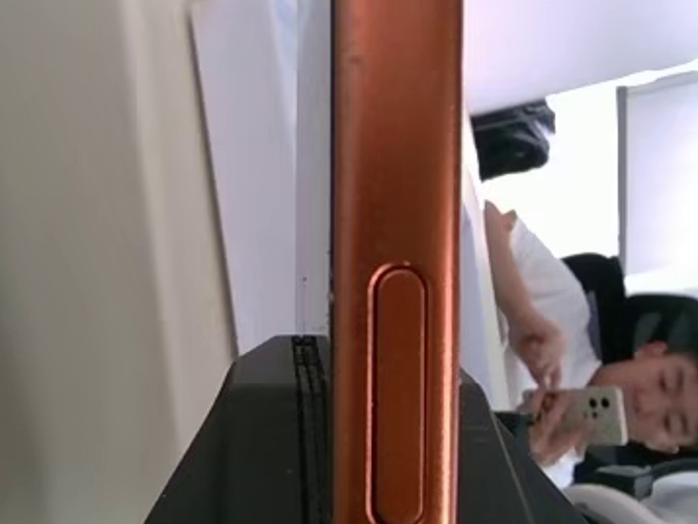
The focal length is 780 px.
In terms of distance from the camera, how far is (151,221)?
0.158 m

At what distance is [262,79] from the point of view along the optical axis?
21.9 centimetres

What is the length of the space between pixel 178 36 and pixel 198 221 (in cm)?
4.5

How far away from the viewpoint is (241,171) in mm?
200

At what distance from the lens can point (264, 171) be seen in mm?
213

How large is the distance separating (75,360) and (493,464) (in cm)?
7.6

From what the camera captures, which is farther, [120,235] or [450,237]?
[120,235]

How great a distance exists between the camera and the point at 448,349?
60mm

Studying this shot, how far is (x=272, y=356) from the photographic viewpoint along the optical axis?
0.090m

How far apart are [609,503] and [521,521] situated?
0.219 meters

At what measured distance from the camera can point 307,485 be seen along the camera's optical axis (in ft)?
0.224

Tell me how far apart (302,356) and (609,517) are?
211mm

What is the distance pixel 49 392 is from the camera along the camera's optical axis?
0.115 metres

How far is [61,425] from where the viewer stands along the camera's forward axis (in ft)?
0.383

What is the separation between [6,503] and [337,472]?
6.6cm

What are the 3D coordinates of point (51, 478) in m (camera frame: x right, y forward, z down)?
(-0.045, 0.112, 0.033)

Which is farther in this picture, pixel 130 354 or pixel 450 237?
pixel 130 354

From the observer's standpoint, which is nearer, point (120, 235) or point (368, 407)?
point (368, 407)

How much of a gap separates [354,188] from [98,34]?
107 millimetres

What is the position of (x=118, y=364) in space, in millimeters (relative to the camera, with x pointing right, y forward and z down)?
(-42, 135, 19)

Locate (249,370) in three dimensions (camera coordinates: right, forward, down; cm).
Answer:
(-1.1, 8.5, 1.2)
